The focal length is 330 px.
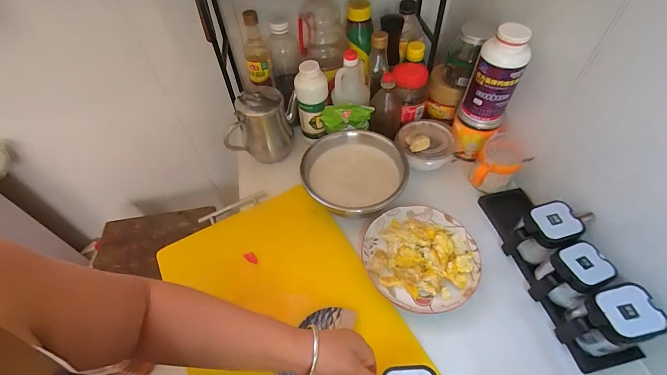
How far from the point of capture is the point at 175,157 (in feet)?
3.879

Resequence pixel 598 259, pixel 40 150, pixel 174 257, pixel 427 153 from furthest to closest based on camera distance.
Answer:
pixel 40 150 → pixel 427 153 → pixel 174 257 → pixel 598 259

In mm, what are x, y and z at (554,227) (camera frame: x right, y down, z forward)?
(368, 67, 553)

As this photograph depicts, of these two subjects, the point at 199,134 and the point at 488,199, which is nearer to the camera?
the point at 488,199

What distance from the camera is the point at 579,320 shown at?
0.487 metres

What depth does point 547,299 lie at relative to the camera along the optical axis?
0.565m

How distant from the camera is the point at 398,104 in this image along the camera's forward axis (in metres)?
0.744

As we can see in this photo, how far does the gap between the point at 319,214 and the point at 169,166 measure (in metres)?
0.775

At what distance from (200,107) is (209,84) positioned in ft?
0.381

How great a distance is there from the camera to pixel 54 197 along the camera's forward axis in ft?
3.467

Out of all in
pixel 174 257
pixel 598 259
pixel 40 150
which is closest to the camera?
pixel 598 259

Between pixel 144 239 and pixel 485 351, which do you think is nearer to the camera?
pixel 485 351

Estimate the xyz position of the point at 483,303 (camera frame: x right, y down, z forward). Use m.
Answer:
(0.260, 0.201, 0.575)

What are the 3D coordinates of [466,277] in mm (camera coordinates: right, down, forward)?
(230, 156, 572)

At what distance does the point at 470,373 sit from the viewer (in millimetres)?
508

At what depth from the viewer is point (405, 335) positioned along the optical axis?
525 millimetres

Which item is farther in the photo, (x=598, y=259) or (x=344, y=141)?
(x=344, y=141)

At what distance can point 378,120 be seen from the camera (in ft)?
2.409

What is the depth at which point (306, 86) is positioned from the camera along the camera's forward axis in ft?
2.346

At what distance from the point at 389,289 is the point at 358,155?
11.37 inches

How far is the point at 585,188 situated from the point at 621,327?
23.8 centimetres

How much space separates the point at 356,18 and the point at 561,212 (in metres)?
0.574

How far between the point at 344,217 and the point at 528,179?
1.212 ft
